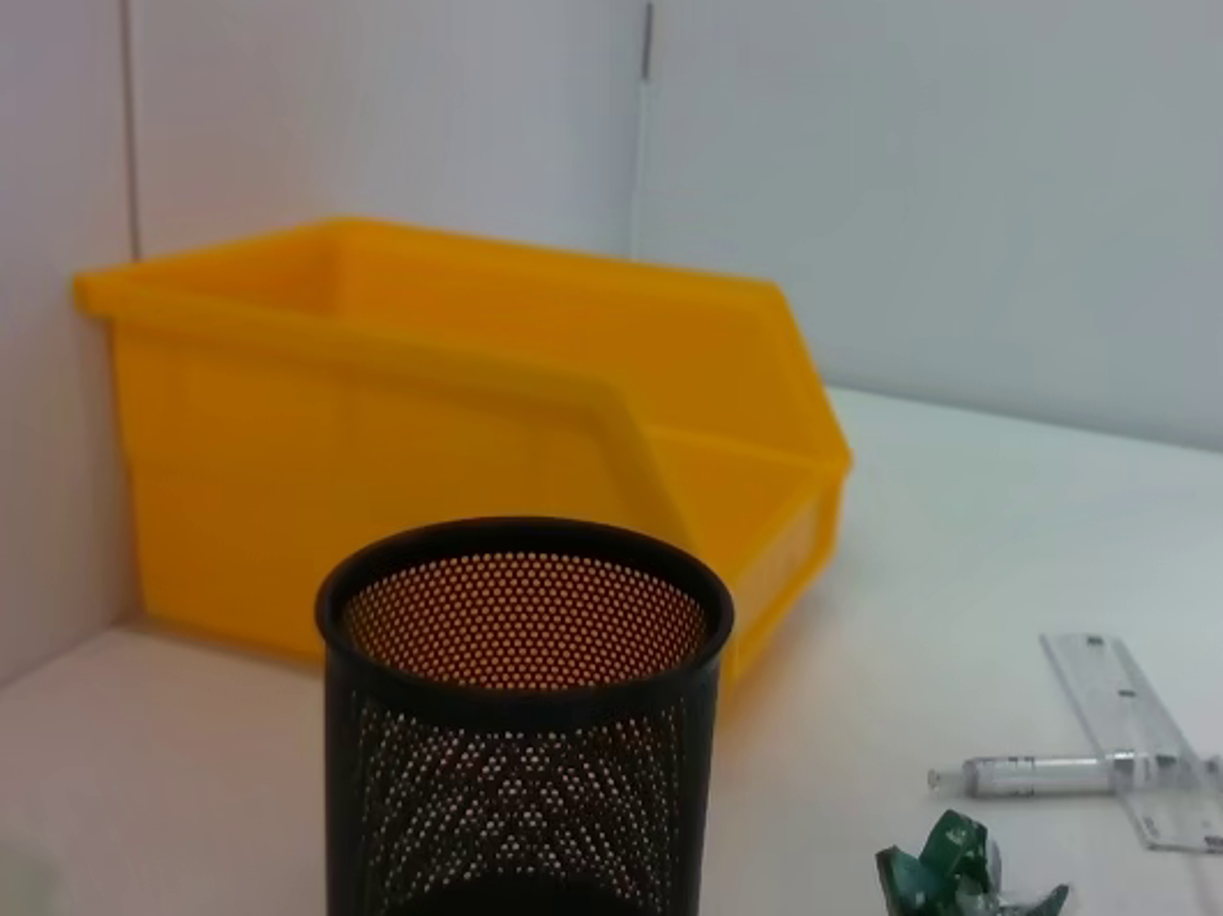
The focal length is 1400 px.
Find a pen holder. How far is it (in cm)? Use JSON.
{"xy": [520, 702], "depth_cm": 24.6}
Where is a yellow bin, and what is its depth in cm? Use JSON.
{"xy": [340, 384], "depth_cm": 40.8}
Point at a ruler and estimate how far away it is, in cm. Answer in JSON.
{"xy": [1171, 799], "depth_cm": 40.7}
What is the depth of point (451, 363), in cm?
39.1
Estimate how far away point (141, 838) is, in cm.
36.7
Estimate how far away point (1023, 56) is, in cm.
73.4
